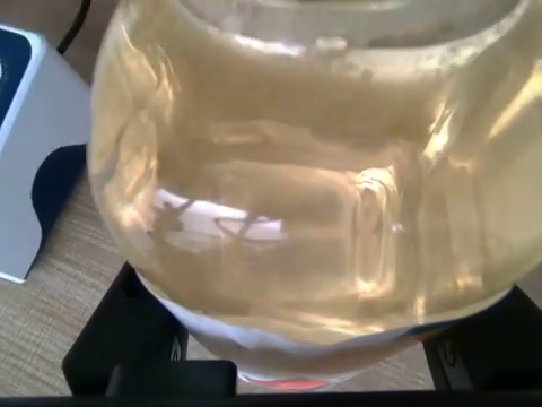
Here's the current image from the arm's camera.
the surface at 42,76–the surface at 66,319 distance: 12.3 cm.
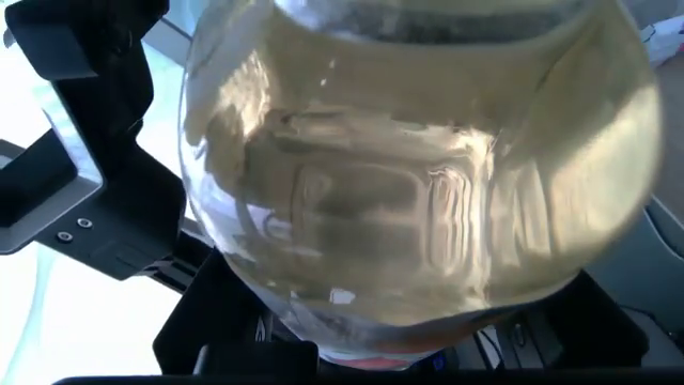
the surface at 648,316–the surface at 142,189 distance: 119.5 cm.
